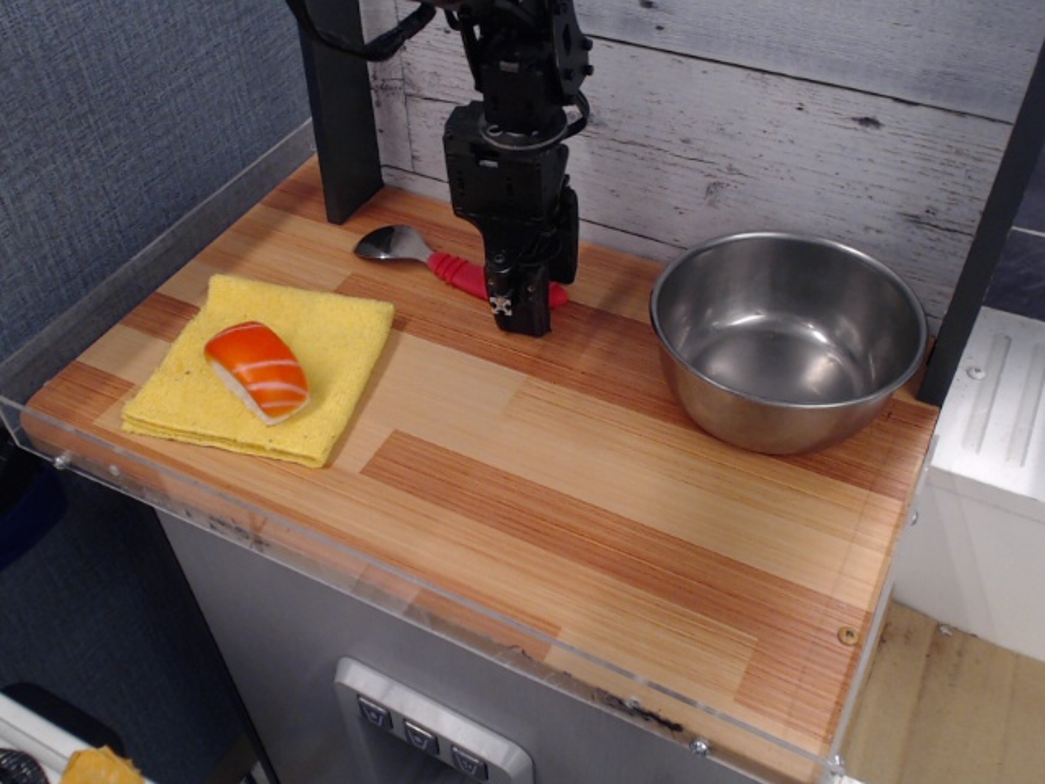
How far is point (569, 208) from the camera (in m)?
0.504
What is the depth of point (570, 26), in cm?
41.1
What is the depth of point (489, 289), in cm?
48.0
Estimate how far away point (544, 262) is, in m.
0.535
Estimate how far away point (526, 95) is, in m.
0.422
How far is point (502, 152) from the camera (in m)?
0.438
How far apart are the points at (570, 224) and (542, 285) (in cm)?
5.5
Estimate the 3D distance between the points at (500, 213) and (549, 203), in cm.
2.4
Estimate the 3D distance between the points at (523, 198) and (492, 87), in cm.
5.5
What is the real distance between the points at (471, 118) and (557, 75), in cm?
5.6
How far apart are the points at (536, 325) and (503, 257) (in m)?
0.051
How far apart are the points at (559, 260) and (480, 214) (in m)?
0.070
